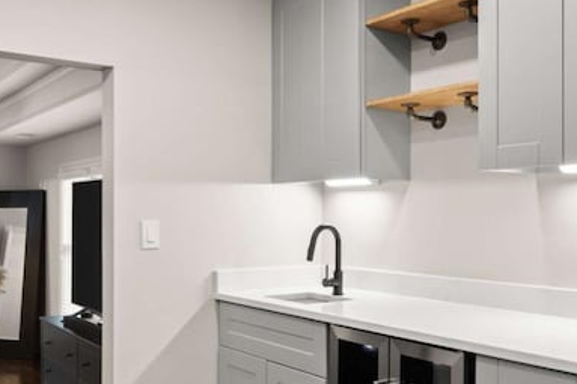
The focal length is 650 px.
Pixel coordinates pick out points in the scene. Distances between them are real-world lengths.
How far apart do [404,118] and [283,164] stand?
62 cm

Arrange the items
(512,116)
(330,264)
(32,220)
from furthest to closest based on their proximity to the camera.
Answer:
(32,220) → (330,264) → (512,116)

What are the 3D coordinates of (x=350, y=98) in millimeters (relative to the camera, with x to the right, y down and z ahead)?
(269, -408, 2892)

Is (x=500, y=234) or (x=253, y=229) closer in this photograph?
(x=500, y=234)

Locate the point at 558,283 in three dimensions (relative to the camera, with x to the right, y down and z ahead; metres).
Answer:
(0.99, 0.34, 2.42)

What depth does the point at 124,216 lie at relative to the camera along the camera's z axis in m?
2.78

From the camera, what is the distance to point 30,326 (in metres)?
6.31

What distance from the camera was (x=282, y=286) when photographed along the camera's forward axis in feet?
10.5

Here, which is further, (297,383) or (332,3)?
(332,3)

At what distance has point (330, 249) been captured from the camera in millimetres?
3409

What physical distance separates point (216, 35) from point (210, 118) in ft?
1.31

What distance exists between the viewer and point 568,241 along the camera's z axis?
7.86ft

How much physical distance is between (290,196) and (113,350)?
1170 mm

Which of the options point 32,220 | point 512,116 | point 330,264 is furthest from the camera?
point 32,220

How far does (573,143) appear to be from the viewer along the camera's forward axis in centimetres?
209

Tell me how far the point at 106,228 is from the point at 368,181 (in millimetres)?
1196

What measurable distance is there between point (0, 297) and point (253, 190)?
4.45m

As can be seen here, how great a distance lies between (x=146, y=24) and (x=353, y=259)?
1.49 meters

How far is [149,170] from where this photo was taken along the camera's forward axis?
9.41ft

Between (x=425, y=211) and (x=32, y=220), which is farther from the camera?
(x=32, y=220)

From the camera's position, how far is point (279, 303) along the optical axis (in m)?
2.65

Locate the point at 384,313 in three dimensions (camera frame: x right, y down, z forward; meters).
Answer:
(0.36, 0.45, 2.40)

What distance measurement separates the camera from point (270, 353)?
2.68 meters
